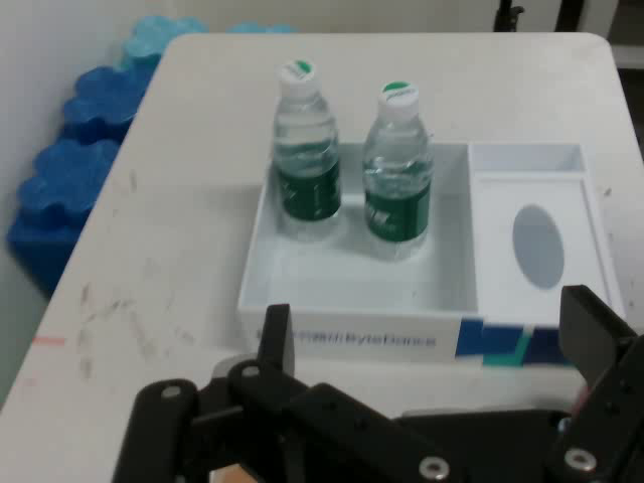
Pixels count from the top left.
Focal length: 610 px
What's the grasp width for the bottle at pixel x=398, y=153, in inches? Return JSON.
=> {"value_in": 2.3}
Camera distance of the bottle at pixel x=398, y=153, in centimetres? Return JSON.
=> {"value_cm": 48.9}
